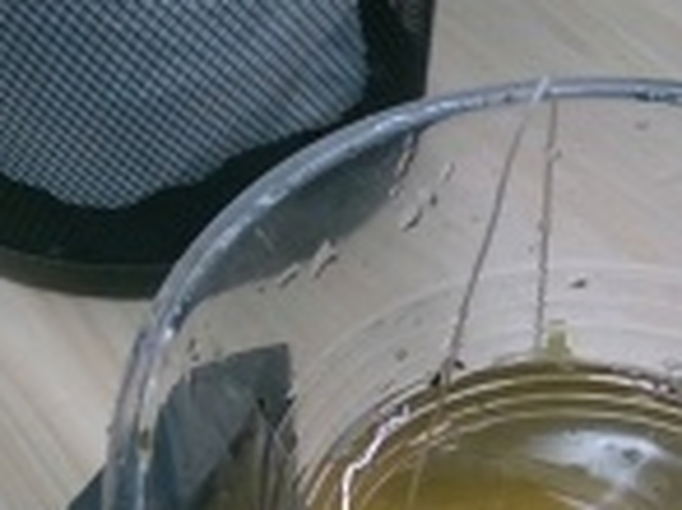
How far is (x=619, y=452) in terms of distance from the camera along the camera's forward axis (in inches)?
5.76

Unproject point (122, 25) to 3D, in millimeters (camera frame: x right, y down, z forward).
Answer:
(-56, -60, 286)

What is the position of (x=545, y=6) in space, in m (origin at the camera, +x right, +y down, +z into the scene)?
(0.091, -0.108, 0.444)

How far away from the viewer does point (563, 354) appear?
14.6 cm

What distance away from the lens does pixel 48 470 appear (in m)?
0.287

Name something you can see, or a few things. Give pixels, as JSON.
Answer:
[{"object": "cup", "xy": [642, 489]}]

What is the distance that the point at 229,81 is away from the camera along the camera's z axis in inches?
12.25

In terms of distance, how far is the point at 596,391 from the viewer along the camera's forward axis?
147mm

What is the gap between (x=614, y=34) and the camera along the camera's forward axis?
429mm

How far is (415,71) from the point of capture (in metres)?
0.350

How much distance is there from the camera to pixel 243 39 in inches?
11.76
